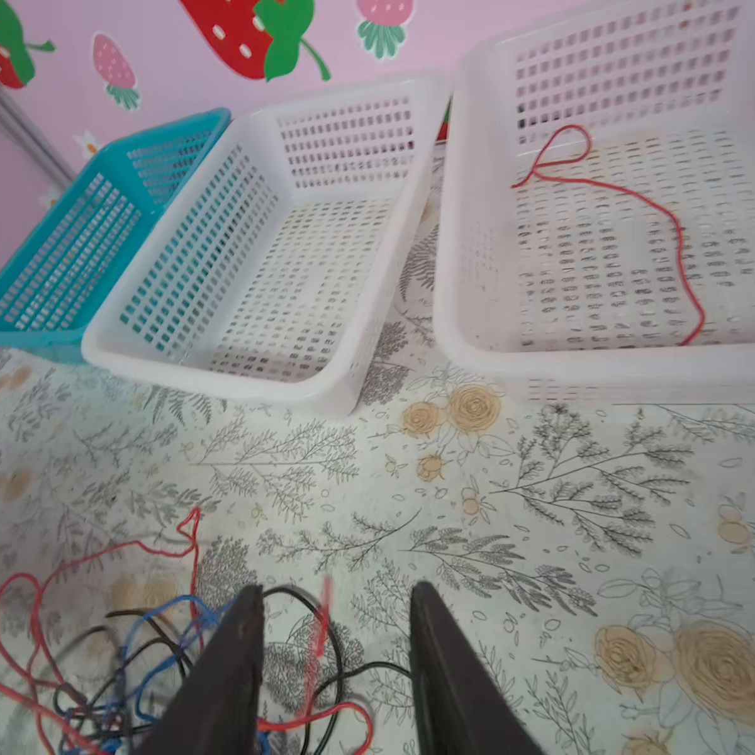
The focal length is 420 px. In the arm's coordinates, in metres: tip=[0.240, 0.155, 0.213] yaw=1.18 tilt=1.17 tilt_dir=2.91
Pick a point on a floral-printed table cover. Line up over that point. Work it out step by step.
Floral-printed table cover: pixel (686, 567)
Where the gripper would land: (459, 679)
Gap right in the picture ≈ 0.131 m
Gap up in the picture ≈ 0.041 m
Picture right, in the arm's axes = (cos(yaw), sin(yaw)) = (cos(1.18), sin(1.18)) = (0.381, 0.925)
Picture up, in the arm's axes = (-sin(yaw), cos(yaw)) = (-0.925, 0.381)
Move = gap right × picture right + gap up × picture up = 0.131 × (0.381, 0.925) + 0.041 × (-0.925, 0.381) = (0.012, 0.137) m
Goal = tip + move = (0.240, 0.155) + (0.012, 0.137) = (0.252, 0.292) m
Distance to move = √(0.012² + 0.137²) = 0.138 m
Lined up already (within 0.02 m)? 0.138 ≥ 0.02, so no
